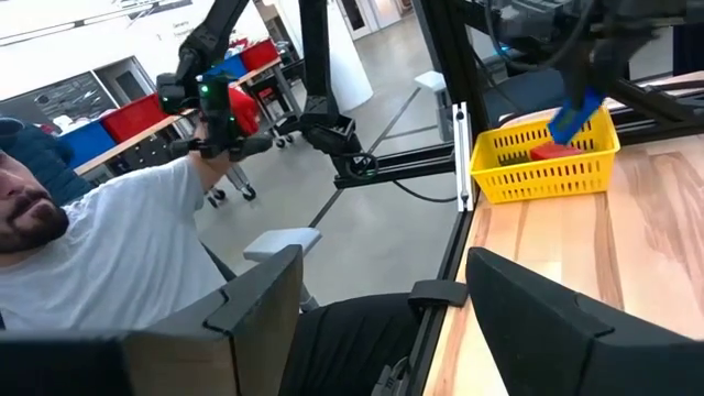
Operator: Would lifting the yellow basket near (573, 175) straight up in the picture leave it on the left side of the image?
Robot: no
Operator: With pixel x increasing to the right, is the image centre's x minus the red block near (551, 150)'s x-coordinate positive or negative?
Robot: negative
